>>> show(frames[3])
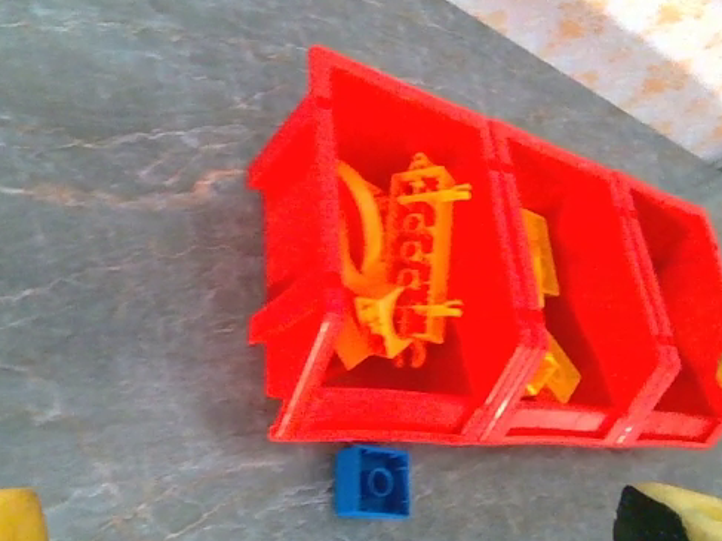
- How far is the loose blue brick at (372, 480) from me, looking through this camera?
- 11.2 inches
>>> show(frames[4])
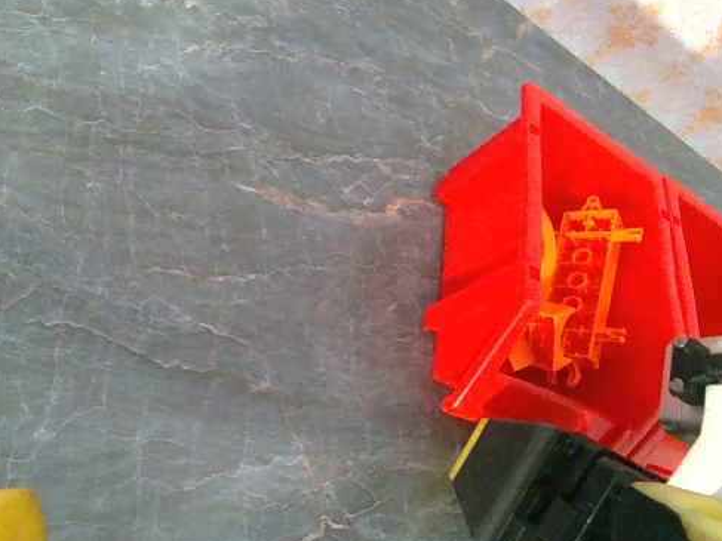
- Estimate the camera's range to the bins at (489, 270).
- 11.9 inches
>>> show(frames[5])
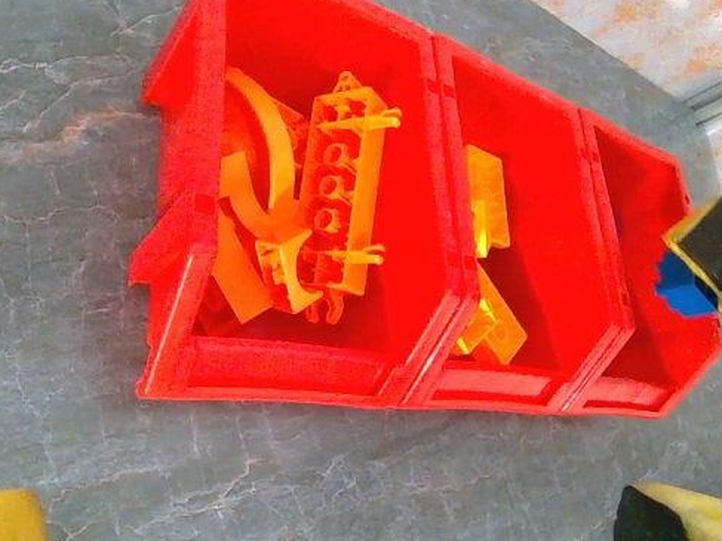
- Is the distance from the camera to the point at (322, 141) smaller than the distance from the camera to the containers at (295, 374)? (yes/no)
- No
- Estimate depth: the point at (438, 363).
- 10.5 inches
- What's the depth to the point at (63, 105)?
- 9.9 inches
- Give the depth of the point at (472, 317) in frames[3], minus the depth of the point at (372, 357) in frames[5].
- 2.4 inches
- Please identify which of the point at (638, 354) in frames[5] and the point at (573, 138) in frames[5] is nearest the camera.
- The point at (573, 138) in frames[5]
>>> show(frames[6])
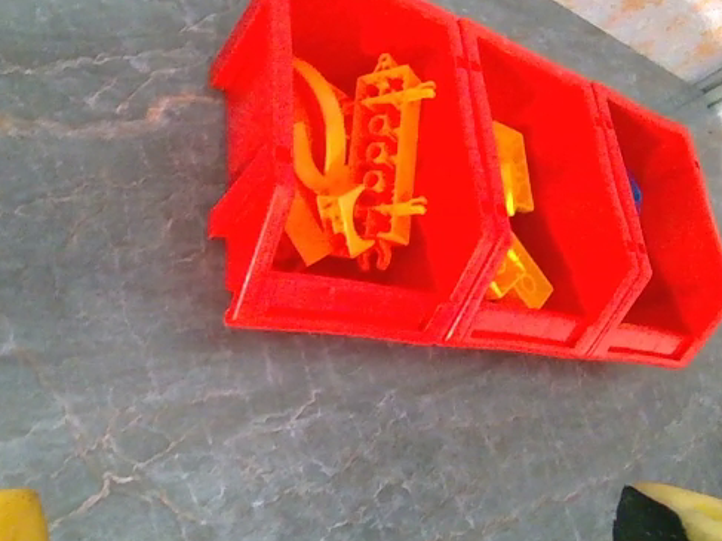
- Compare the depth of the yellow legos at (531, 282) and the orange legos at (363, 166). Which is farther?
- The yellow legos
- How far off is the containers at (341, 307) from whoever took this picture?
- 10.8 inches
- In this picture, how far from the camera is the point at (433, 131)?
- 12.5 inches
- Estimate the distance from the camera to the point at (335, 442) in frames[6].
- 11.4 inches
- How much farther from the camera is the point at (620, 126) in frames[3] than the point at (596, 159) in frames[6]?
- 10.6 inches
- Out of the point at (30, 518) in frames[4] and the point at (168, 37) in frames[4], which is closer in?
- The point at (30, 518) in frames[4]
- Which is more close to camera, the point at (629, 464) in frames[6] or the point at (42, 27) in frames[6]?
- The point at (42, 27) in frames[6]
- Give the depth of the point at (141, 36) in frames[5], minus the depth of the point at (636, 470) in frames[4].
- 2.2 inches
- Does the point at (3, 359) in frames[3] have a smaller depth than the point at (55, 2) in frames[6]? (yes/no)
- Yes
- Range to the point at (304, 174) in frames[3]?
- 11.1 inches
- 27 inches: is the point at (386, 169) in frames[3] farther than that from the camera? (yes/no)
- No
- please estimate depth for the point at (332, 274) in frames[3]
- 9.2 inches
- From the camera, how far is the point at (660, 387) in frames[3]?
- 14.3 inches
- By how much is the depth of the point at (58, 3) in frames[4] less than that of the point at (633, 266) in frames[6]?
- 3.0 inches
